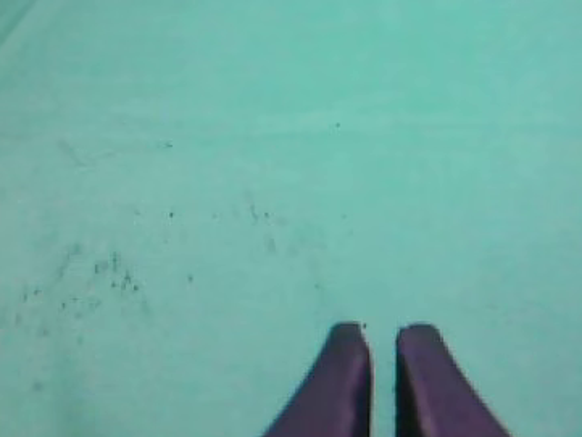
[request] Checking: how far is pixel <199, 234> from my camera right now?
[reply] 35.1 centimetres
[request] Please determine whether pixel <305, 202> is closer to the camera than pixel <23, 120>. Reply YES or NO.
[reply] YES
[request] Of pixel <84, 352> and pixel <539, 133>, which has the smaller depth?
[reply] pixel <84, 352>
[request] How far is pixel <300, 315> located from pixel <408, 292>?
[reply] 4.2 centimetres
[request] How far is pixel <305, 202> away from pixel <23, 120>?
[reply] 18.0 centimetres
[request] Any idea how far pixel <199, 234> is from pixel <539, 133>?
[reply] 16.3 centimetres
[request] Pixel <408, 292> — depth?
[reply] 30.6 centimetres
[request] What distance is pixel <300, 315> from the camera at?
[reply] 30.7 centimetres
